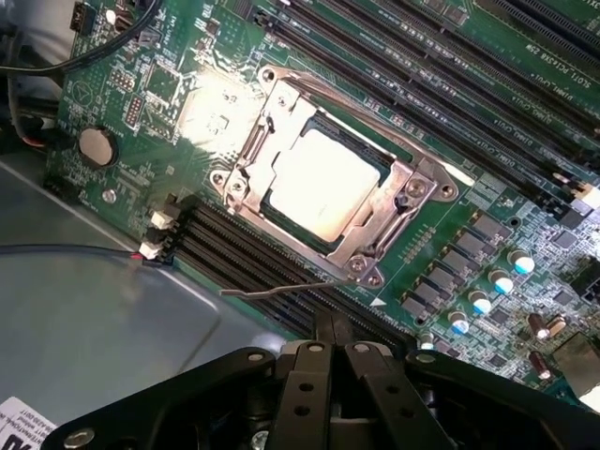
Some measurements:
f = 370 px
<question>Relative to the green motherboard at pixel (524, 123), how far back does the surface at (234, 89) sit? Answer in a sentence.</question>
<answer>The surface at (234, 89) is farther by 26 mm.</answer>
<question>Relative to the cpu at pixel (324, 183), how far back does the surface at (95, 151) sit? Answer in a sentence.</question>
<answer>The surface at (95, 151) is farther by 27 mm.</answer>
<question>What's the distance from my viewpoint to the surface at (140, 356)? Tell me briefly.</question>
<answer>About 163 mm.</answer>
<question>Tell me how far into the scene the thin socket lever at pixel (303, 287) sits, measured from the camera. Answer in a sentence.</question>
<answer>It's roughly 177 mm from the lens.</answer>
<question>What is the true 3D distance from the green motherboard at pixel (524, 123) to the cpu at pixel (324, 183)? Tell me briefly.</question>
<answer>Straight line: 83 mm.</answer>
